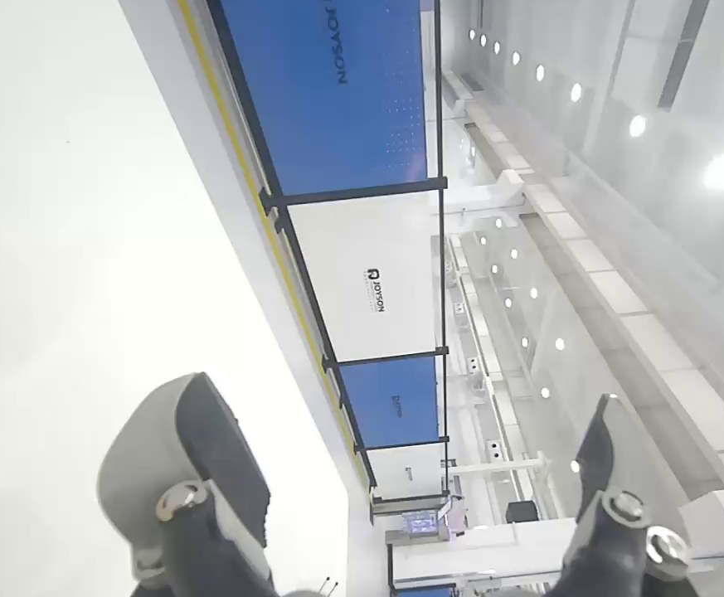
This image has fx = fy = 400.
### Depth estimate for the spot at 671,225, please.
The camera is 344.0 cm from the spot at 671,225.

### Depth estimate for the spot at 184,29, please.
The camera is 183.9 cm from the spot at 184,29.

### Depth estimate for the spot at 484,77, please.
The camera is 773.2 cm from the spot at 484,77.

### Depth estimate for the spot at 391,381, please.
The camera is 262.1 cm from the spot at 391,381.

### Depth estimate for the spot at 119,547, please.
The camera is 25.4 cm from the spot at 119,547.

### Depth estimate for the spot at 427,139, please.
The camera is 202.0 cm from the spot at 427,139.

